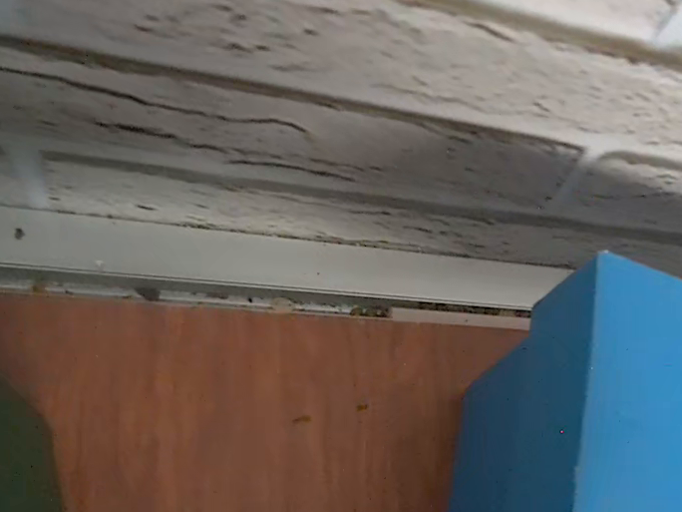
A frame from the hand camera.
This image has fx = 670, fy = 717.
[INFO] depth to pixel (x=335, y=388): 25.9 centimetres
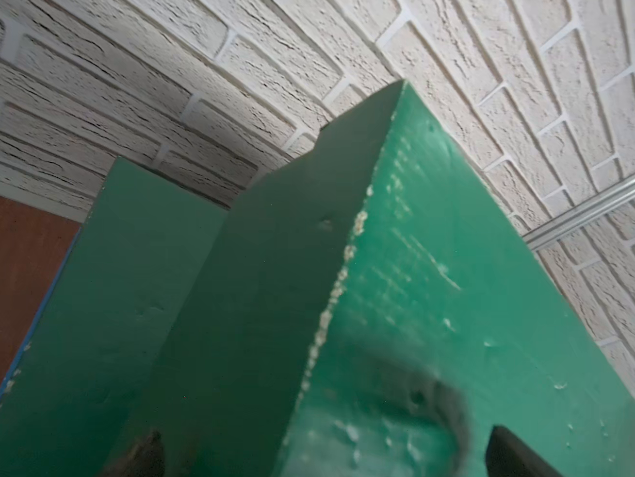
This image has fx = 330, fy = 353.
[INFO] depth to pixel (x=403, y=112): 10.4 centimetres
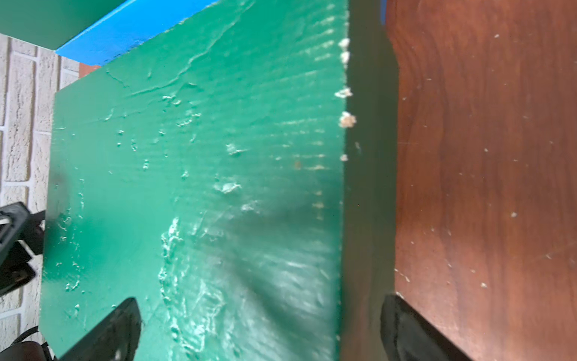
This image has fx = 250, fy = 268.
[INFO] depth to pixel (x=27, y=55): 52.7 centimetres
